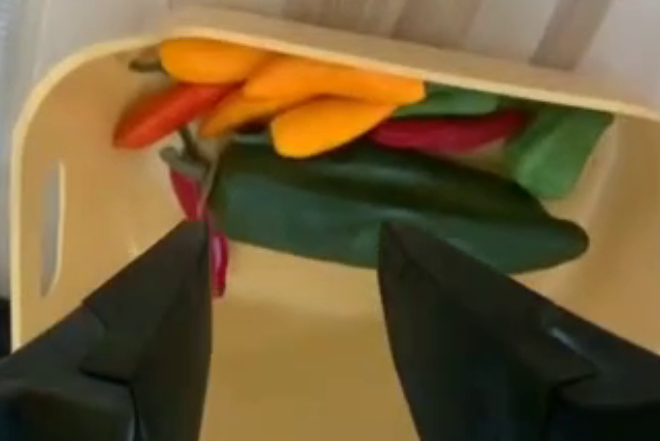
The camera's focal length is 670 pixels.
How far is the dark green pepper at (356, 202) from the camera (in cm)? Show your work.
Physical span ≈ 12.5 cm
Edge pixels: (211, 175), (586, 245)
Apparent span = √((586 − 211)² + (245 − 175)²) = 381 px
Depth = focal length × physical span ÷ apparent span = 670 × 12.5 ÷ 381 = 22.0 cm
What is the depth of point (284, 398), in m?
0.245
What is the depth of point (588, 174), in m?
0.237
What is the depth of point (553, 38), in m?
0.223
